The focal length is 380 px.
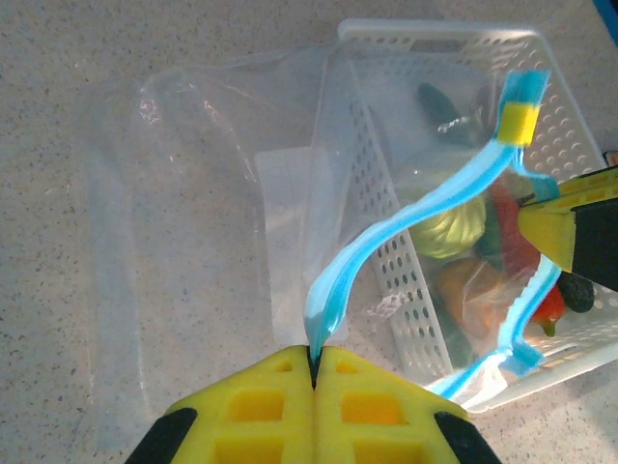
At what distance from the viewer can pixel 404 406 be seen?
2.55 inches

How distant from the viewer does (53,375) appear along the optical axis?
0.267 metres

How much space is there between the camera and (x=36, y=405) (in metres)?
0.259

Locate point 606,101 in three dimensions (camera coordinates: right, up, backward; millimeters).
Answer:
(438, 190, -547)

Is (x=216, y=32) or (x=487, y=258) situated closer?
(x=487, y=258)

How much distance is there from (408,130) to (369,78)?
7.1 cm

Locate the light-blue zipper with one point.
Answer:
[379,232]

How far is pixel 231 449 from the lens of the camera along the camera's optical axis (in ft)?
0.194

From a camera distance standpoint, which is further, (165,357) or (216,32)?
(216,32)

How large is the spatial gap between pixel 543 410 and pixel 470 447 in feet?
1.319

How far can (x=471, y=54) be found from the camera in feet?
1.385

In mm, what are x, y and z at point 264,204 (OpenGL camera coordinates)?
(-42, 25, -351)

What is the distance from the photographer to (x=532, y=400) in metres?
0.366

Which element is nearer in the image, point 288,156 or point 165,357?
point 165,357

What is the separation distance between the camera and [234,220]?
13.34 inches

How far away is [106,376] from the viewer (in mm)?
276

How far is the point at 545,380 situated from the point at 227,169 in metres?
0.316

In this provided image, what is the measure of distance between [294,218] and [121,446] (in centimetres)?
22.3
